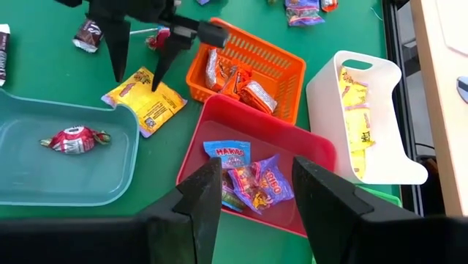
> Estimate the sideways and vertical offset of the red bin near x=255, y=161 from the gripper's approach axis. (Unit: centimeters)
Right by 2.1 centimeters, then down by 10.5 centimeters
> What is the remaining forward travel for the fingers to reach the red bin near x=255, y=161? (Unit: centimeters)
20.9 centimeters
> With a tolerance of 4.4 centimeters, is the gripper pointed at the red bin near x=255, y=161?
No
